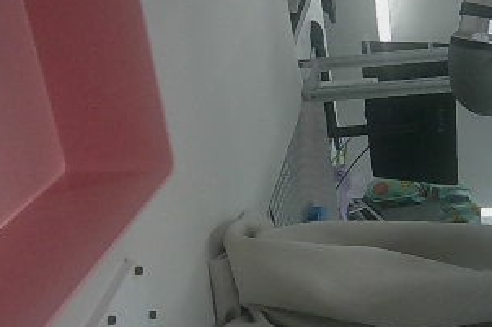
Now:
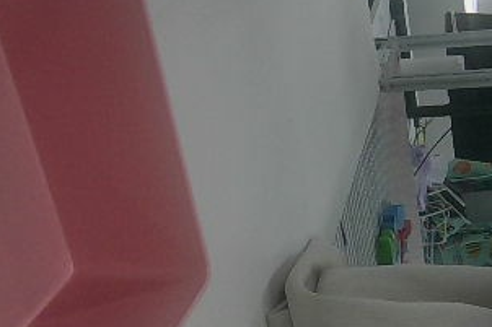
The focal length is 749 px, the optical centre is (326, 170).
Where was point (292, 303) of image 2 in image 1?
[230, 252]
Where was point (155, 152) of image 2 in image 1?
[134, 67]
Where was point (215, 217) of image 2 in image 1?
hidden
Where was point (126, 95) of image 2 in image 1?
[113, 22]
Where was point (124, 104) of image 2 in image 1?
[112, 30]
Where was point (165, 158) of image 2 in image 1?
[142, 72]
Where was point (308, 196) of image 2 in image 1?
[241, 173]
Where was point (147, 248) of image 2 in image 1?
[125, 146]
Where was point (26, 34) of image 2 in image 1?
out of view
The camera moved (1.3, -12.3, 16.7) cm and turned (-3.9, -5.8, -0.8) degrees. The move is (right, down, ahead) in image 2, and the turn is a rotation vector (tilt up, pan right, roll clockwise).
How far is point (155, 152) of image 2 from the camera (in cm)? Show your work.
Match in image 1: (134, 67)
Lens distortion: small
With the camera's turn undone = (134, 67) rotated by (3.9, 5.8, 0.8) degrees = (213, 15)
Disparity in y = 15 − 152 = -137 px
Pixels from centre = 15 − 170 = -155 px
Depth = (focal length × move down − pixels from centre × move ahead) / disparity = (749 × (-12.3) − (-155) × 16.7) / (-137) = (-9212.7 − (-2588.5)) / (-137) = -6624.2 / (-137) = 48.4 cm
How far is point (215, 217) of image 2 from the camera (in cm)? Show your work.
Match in image 1: hidden, so can't triangulate
Depth ≈ 78.0 cm
